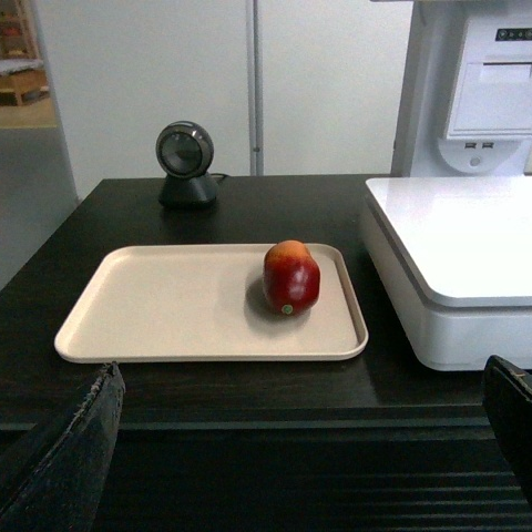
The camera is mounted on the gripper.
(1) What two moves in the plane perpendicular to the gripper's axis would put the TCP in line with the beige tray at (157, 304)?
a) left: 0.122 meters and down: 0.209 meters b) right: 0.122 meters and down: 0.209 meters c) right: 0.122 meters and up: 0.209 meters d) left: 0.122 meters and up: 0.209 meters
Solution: a
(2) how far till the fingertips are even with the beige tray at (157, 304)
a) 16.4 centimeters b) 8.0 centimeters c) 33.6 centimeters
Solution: c
